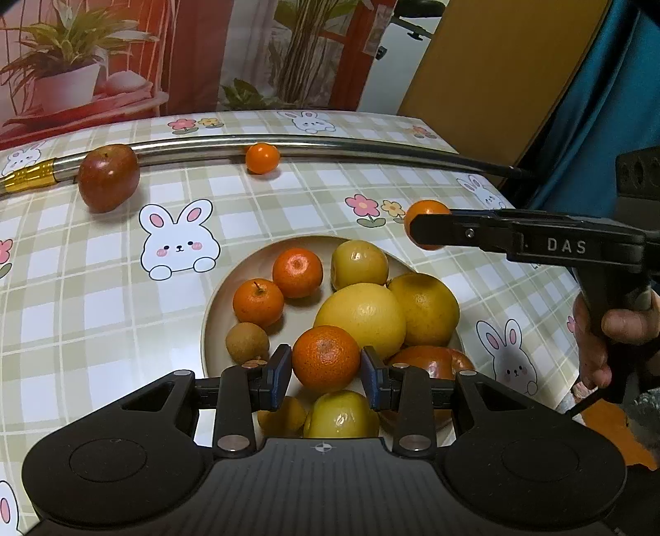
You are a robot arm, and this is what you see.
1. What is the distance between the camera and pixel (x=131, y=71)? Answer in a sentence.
The range from the camera to pixel (x=131, y=71) is 43.0 cm.
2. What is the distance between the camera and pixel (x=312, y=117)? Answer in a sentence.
The range from the camera to pixel (x=312, y=117) is 50.2 cm.
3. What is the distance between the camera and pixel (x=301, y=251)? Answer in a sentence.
The range from the camera to pixel (x=301, y=251) is 24.7 cm.
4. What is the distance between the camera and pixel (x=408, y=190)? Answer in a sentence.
The range from the camera to pixel (x=408, y=190) is 42.5 cm.
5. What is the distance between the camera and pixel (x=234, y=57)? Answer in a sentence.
The range from the camera to pixel (x=234, y=57) is 53.1 cm.
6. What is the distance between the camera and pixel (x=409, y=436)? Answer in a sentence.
The range from the camera to pixel (x=409, y=436) is 6.4 cm.
